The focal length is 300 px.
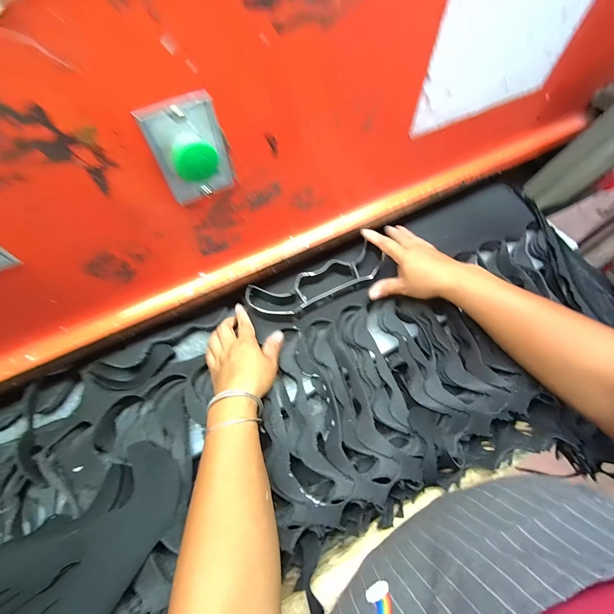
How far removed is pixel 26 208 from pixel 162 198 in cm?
10.5

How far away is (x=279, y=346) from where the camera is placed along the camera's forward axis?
440 mm

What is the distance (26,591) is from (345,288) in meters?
0.499

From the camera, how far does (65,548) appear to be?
32.6 cm

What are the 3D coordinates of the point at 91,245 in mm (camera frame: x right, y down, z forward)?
(-218, -63, 307)

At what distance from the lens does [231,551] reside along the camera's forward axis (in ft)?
0.840

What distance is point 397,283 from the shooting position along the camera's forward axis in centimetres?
44.1

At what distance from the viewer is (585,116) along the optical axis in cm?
56.8

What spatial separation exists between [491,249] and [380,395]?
0.340 meters

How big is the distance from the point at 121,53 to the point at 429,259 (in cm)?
38.2

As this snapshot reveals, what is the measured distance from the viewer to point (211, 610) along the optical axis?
0.230m

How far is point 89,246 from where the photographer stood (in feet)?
1.008

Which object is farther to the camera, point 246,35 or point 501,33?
point 501,33

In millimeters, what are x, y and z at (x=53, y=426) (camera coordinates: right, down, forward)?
(-340, 161, 408)

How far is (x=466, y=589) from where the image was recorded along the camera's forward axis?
0.554 feet

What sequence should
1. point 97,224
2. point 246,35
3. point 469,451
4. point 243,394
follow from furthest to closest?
point 469,451 > point 243,394 > point 97,224 > point 246,35

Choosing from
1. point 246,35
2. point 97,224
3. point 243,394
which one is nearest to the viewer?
point 246,35

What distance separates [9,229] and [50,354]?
181 mm

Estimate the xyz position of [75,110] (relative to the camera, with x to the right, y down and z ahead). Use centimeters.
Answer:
(-16.3, -13.8, 21.3)

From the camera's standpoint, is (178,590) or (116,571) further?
(116,571)

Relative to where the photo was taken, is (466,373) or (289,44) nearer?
(289,44)

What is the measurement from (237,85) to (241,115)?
2.4 centimetres

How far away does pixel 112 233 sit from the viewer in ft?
1.013
